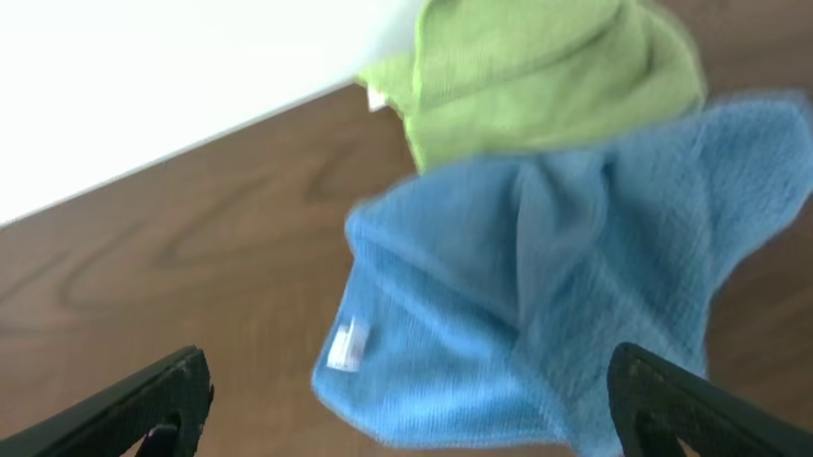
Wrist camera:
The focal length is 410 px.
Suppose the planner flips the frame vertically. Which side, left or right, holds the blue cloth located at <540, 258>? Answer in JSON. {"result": "right"}
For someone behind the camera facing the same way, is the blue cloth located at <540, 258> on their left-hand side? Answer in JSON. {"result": "no"}
